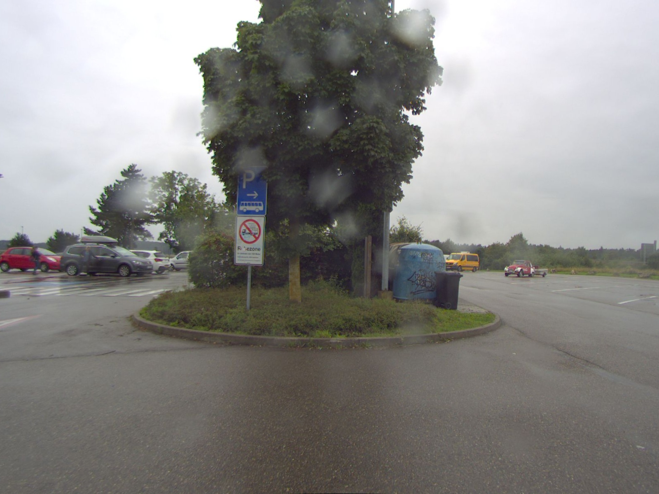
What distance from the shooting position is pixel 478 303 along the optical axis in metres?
11.6

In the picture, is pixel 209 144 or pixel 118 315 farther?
pixel 118 315

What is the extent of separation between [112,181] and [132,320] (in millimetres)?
59244

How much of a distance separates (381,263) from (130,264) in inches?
647

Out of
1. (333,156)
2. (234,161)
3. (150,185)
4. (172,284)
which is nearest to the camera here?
(234,161)

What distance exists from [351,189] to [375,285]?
4.50 meters

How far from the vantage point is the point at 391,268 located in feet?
38.4

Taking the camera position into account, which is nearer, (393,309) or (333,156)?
(393,309)

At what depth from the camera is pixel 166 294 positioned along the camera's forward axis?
9616 millimetres

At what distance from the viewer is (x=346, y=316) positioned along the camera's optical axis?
6.90 meters

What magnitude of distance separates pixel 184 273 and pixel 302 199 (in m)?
4.85

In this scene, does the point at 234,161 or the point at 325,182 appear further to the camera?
the point at 325,182

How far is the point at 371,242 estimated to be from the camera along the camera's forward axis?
1179cm

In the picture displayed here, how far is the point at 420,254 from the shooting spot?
440 inches

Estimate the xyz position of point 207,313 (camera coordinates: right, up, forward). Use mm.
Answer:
(-2142, -1130, 7212)

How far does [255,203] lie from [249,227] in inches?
17.5

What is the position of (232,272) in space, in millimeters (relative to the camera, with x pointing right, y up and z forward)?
(-2780, -705, 11666)

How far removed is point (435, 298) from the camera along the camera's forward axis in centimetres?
1039

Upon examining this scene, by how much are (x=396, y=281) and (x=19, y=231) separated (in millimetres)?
68250

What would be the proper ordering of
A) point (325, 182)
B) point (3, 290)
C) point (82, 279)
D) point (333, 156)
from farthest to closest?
point (82, 279) → point (3, 290) → point (333, 156) → point (325, 182)

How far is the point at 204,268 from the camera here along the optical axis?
11.9 metres

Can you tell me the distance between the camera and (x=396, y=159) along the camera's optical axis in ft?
23.3

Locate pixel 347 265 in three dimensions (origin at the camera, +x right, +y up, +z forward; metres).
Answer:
(0.64, -0.62, 14.18)
